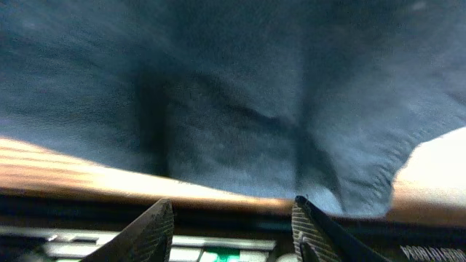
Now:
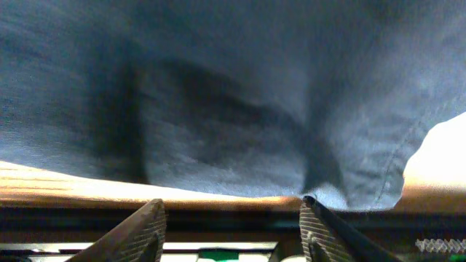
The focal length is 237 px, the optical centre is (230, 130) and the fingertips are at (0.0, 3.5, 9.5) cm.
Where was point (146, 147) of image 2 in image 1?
[174, 147]
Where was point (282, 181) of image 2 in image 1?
[287, 184]
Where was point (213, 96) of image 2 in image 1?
[233, 107]
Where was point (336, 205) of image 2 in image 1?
[331, 210]
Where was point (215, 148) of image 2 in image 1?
[232, 151]
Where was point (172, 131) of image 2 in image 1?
[198, 134]
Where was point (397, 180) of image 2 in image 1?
[387, 191]
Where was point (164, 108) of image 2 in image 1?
[192, 114]
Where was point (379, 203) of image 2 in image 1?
[370, 211]
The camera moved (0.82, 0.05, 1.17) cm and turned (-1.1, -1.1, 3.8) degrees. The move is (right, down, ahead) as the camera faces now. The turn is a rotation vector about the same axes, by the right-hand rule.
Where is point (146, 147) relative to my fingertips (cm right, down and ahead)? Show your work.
In image 1: (174, 147)
Lens distortion: small
With the camera's turn undone = (174, 147) rotated by (1.1, 1.1, -3.8) degrees = (180, 146)
Parallax in x = 180 − 146 = 34 px
Pixels from centre = 180 − 230 = -50 px
Depth = (focal length × move right − pixels from centre × move ahead) / parallax = (237 × 0.82 − (-50) × 1.17) / 34 = (194.34 − (-58.5)) / 34 = 252.84 / 34 = 7.4 cm
Right of the camera = (x − centre x) × depth / focal length = (146 − 230) × 7.4 / 237 = -2.6 cm
Down from the camera = (y − centre y) × depth / focal length = (147 − 130) × 7.4 / 237 = 0.5 cm
Offset = (right, down, depth) − fingertips = (-2.6, 0.5, 7.4) − (0.0, 3.5, 9.5) = (-2.6, -3.0, -2.1) cm
Between the fingers? no
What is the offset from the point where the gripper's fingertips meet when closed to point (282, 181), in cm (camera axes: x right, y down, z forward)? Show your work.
In image 1: (287, 184)
Lens distortion: small
With the camera's turn undone = (287, 184) rotated by (1.1, 1.1, -3.8) degrees = (295, 175)
Parallax in x = 295 − 282 = 13 px
Pixels from centre = 295 − 230 = 65 px
Depth = (focal length × move right − pixels from centre × move ahead) / parallax = (237 × 0.82 − 65 × 1.17) / 13 = (194.34 − 76.05) / 13 = 118.29 / 13 = 9.1 cm
Right of the camera = (x − centre x) × depth / focal length = (282 − 230) × 9.1 / 237 = 2.0 cm
Down from the camera = (y − centre y) × depth / focal length = (181 − 130) × 9.1 / 237 = 2.0 cm
Offset = (right, down, depth) − fingertips = (2.0, 2.0, 9.1) − (0.0, 3.5, 9.5) = (2.0, -1.5, -0.4) cm
Between the fingers? maybe
